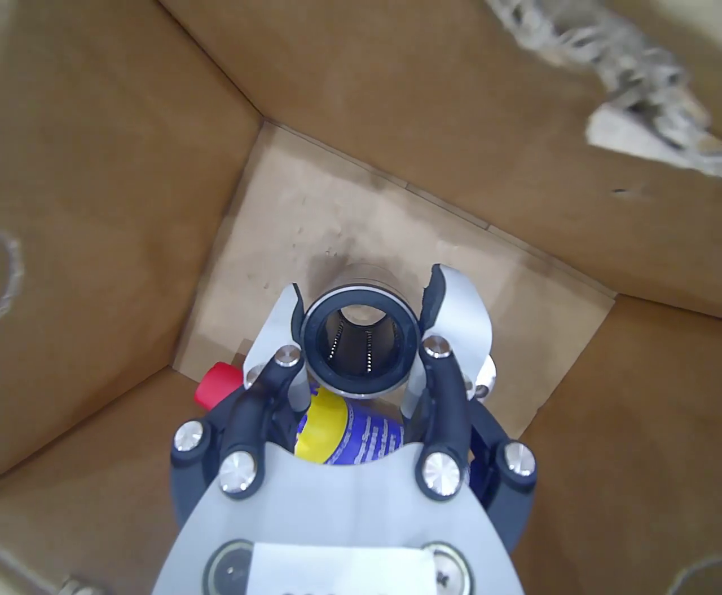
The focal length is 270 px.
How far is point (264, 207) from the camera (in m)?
0.199
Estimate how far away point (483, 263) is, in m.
0.193
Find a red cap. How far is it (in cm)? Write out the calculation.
Location: (216, 384)
Endpoints: (195, 401), (237, 368)
Span in pixels = √((237 - 195)² + (401 - 368)²) = 53 px
Real span ≈ 3.5 cm
Depth = focal length × real span / span in pixels = 270 × 3.5 / 53 = 17.8 cm
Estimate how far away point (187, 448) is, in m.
0.067
